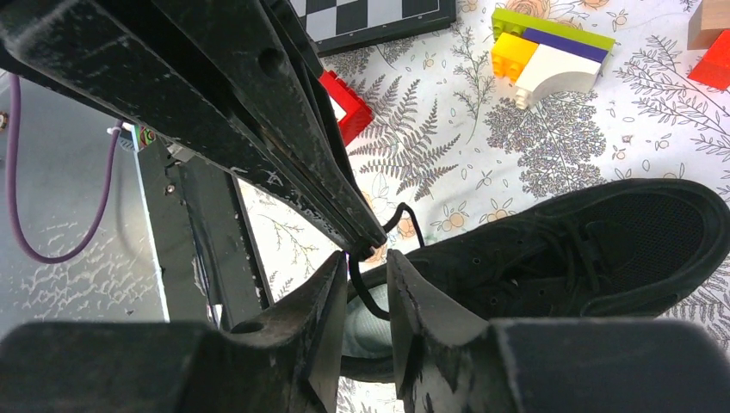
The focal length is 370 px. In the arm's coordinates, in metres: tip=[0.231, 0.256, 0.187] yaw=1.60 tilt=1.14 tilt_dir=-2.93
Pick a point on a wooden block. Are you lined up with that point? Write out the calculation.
Wooden block: pixel (710, 17)
Spot straight below the gripper: (366, 256)
Error right in the image: about 0.196 m
Error up in the image: about 0.172 m
Image right, in the arm's axes = (cos(yaw), sin(yaw)) = (cos(1.60), sin(1.60)) = (-0.029, 1.000)
Image up, in the arm's axes = (-sin(yaw), cos(yaw)) = (-1.000, -0.029)
Move = error right * image right + error up * image up = 0.196 * (-0.029, 1.000) + 0.172 * (-1.000, -0.029) = (-0.178, 0.191) m
Goal = tip + move = (0.231, 0.256) + (-0.178, 0.191) = (0.053, 0.447) m
Distance to move = sqrt((-0.178)^2 + 0.191^2) = 0.261 m
Lined up (within 0.02 m)? 0.261 >= 0.02, so no
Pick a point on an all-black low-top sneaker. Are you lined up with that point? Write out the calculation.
All-black low-top sneaker: pixel (612, 249)
Spot straight below the gripper: (366, 256)
Error right in the image: about 0.107 m
Error up in the image: about 0.010 m
Image right, in the arm's axes = (cos(yaw), sin(yaw)) = (cos(1.60), sin(1.60)) = (-0.029, 1.000)
Image up, in the arm's axes = (-sin(yaw), cos(yaw)) = (-1.000, -0.029)
Move = error right * image right + error up * image up = 0.107 * (-0.029, 1.000) + 0.010 * (-1.000, -0.029) = (-0.013, 0.107) m
Goal = tip + move = (0.231, 0.256) + (-0.013, 0.107) = (0.218, 0.363) m
Distance to move = sqrt((-0.013)^2 + 0.107^2) = 0.108 m
Lined up (within 0.02 m)? 0.108 >= 0.02, so no
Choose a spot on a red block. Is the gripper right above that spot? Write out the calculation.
Red block: pixel (710, 73)
Spot straight below the gripper: (366, 256)
Error right in the image: about 0.195 m
Error up in the image: about 0.136 m
Image right, in the arm's axes = (cos(yaw), sin(yaw)) = (cos(1.60), sin(1.60)) = (-0.029, 1.000)
Image up, in the arm's axes = (-sin(yaw), cos(yaw)) = (-1.000, -0.029)
Move = error right * image right + error up * image up = 0.195 * (-0.029, 1.000) + 0.136 * (-1.000, -0.029) = (-0.142, 0.191) m
Goal = tip + move = (0.231, 0.256) + (-0.142, 0.191) = (0.089, 0.447) m
Distance to move = sqrt((-0.142)^2 + 0.191^2) = 0.238 m
Lined up (within 0.02 m)? 0.238 >= 0.02, so no
